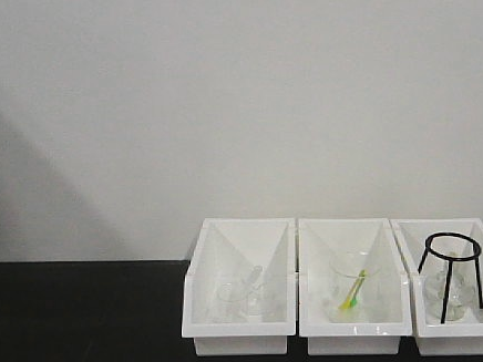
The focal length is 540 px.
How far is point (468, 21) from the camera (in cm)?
86.1
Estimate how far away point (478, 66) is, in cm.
89.3
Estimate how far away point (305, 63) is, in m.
0.880
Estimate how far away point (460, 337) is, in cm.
75.9
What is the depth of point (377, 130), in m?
0.924
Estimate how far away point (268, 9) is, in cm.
84.4
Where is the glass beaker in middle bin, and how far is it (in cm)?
(351, 278), 94.3 cm
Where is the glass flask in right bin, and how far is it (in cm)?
(463, 308), 87.1 cm
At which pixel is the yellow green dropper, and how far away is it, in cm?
(350, 302), 86.0 cm
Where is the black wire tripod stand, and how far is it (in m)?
(429, 251), 0.929 m
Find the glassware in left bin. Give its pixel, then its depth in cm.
(245, 301), 88.0 cm
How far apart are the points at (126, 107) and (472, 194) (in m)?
0.616
